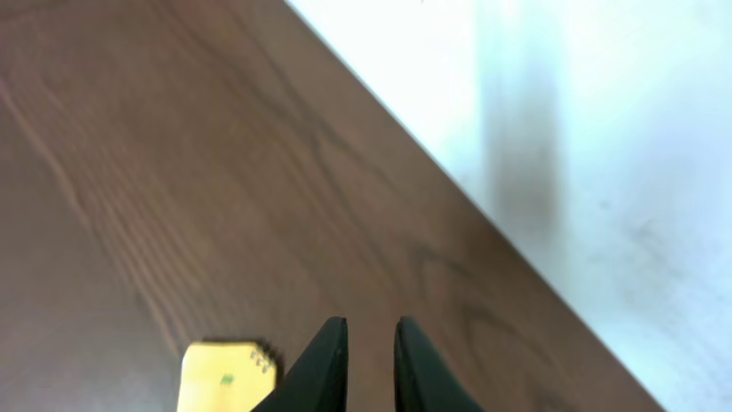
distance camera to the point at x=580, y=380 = 40.1 centimeters
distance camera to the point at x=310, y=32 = 51.5 centimeters
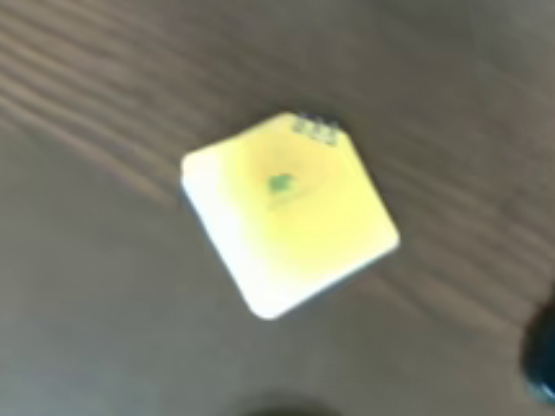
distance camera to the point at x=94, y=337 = 39.0 centimeters
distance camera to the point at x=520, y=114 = 44.4 centimeters
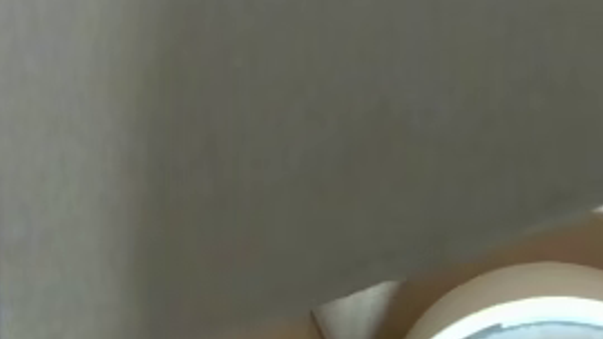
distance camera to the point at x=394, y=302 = 18.9 centimeters
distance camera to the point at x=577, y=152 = 7.8 centimeters
